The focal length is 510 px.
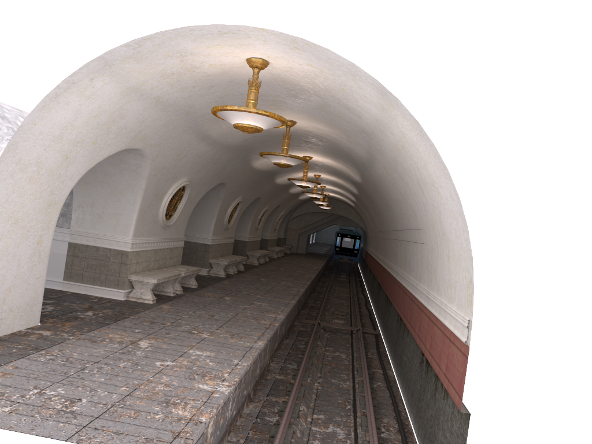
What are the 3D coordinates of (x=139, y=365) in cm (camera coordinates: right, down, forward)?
(-189, 174, 620)

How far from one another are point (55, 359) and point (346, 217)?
28934 millimetres

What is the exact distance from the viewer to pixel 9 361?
571 cm

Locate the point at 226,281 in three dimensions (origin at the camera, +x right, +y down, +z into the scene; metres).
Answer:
(-2.05, 1.77, 15.18)

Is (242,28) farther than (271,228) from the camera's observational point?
No

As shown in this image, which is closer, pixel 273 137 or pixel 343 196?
pixel 273 137

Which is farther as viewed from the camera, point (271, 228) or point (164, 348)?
point (271, 228)

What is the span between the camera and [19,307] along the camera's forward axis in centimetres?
690

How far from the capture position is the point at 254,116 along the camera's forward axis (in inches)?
251

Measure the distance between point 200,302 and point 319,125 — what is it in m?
4.57

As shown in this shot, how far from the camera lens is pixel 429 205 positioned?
23.6 ft

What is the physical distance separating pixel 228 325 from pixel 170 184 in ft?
11.8

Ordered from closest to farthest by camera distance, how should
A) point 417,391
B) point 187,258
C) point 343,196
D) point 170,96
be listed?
point 170,96, point 417,391, point 187,258, point 343,196

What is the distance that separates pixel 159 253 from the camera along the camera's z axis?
11803 millimetres

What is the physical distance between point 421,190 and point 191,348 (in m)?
4.00

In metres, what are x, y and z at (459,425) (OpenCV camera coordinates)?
(1.78, 2.21, 5.58)

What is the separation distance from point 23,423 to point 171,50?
4.28 m

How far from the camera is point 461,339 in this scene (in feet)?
18.0

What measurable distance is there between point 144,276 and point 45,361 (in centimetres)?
450

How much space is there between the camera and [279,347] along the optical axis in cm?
1211

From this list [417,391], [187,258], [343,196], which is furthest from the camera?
[343,196]

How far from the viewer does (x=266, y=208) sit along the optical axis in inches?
921

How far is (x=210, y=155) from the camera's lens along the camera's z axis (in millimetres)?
11665
